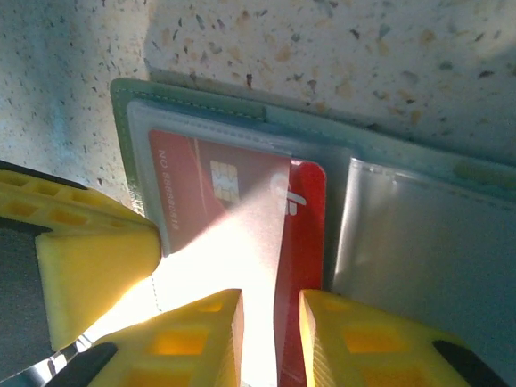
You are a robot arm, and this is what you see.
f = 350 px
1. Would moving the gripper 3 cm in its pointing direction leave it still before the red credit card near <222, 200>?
No
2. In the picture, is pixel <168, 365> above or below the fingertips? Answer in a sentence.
In the picture, pixel <168, 365> is below the fingertips.
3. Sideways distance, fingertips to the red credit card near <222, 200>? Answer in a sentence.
With respect to the gripper tips, the lateral displacement of the red credit card near <222, 200> is 1.4 cm to the left.
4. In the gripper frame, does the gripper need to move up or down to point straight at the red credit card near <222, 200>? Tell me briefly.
Shift up.
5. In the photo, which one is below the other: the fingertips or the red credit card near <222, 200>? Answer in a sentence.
The fingertips appear below the red credit card near <222, 200> in the photo.
